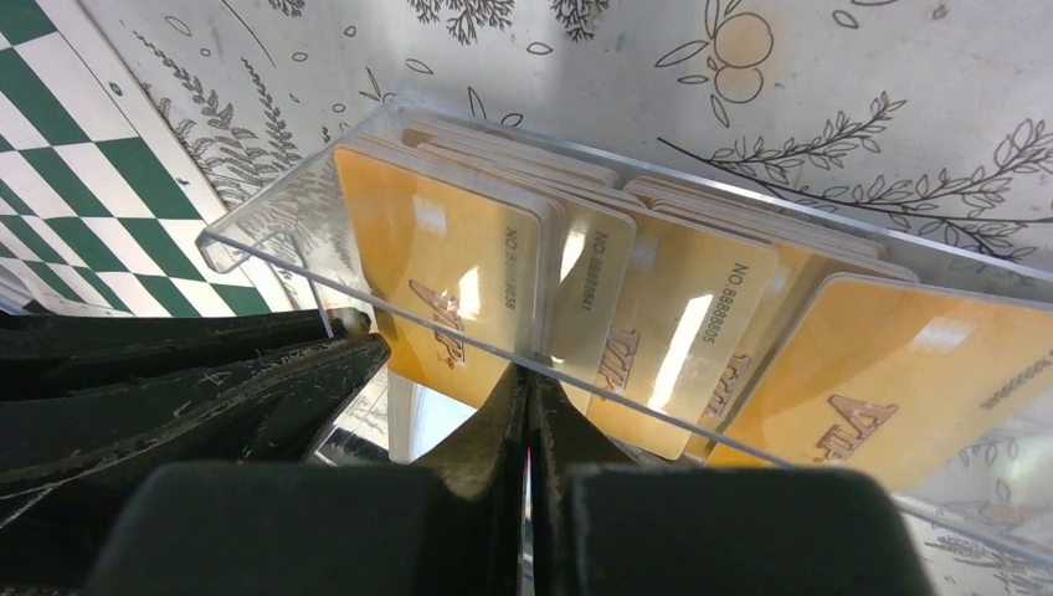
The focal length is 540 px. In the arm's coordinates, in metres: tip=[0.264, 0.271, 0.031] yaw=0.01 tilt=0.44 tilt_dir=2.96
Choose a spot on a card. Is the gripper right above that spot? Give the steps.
Card: at (912, 363)
Where the gripper would land: (564, 307)
Gap right in the picture ≈ 0.082 m
Gap up in the picture ≈ 0.030 m (as if seen from straight overhead; perspective puts the point's pixel below the landing spot)
Picture right, in the arm's axes = (cos(yaw), sin(yaw)) = (cos(0.01), sin(0.01)) = (1.000, 0.010)
Picture up, in the arm's axes = (-sin(yaw), cos(yaw)) = (-0.010, 1.000)
Move = gap right × picture right + gap up × picture up = 0.082 × (1.000, 0.010) + 0.030 × (-0.010, 1.000) = (0.082, 0.031) m
Goal = tip + move = (0.264, 0.271) + (0.082, 0.031) = (0.346, 0.302) m
Length of the move = √(0.082² + 0.031²) = 0.088 m
Lined up (within 0.02 m)? 0.088 ≥ 0.02, so no
